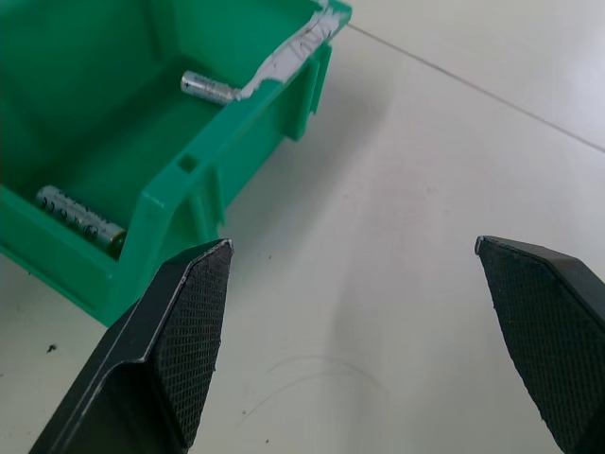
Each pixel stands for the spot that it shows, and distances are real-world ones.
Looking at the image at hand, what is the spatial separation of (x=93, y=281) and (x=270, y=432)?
95 millimetres

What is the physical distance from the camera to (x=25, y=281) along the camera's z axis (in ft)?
0.54

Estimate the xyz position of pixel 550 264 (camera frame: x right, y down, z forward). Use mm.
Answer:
(49, 8, 72)

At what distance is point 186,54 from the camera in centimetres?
24.3

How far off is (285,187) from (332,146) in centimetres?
4.5

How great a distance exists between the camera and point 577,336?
0.06 metres

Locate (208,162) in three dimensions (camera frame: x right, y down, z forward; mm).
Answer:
(-32, -23, 130)

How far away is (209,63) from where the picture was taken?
9.47 inches

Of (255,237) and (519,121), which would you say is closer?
(255,237)

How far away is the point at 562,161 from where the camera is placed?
0.867 feet

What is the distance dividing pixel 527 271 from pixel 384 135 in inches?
7.24

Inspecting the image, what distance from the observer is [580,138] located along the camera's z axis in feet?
0.92

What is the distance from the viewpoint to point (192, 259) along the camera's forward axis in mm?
78

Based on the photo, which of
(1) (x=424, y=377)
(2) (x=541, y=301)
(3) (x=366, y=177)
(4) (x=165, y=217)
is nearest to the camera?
(2) (x=541, y=301)

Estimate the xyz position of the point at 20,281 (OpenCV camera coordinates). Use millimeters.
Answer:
(-126, 25, 163)

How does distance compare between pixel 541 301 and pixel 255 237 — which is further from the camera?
pixel 255 237

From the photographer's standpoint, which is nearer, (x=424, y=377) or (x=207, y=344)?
(x=207, y=344)

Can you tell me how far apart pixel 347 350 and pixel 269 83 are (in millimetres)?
125

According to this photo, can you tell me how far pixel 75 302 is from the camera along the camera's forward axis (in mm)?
146

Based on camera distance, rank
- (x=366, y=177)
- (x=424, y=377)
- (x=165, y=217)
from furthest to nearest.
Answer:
1. (x=366, y=177)
2. (x=424, y=377)
3. (x=165, y=217)

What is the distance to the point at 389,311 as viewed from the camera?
187 mm
